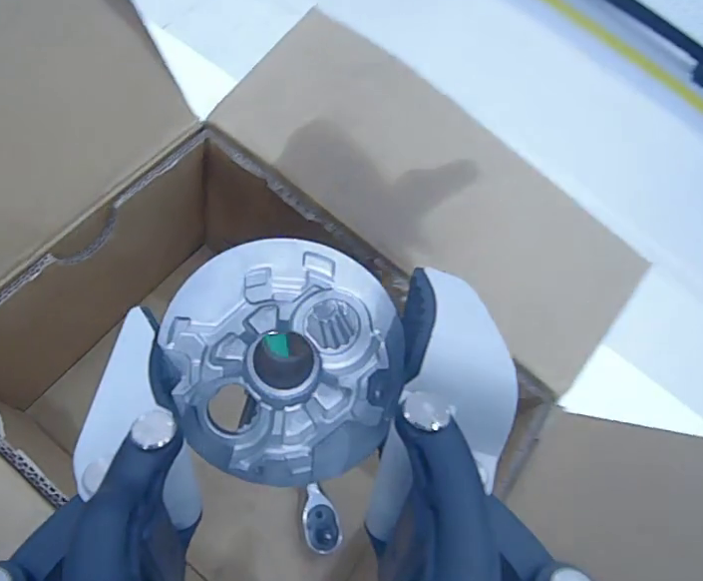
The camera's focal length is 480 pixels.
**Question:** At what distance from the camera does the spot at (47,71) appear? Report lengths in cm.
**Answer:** 24.8

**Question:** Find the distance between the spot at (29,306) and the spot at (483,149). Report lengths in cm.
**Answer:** 31.4

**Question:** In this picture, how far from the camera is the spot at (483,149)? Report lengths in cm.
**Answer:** 33.9

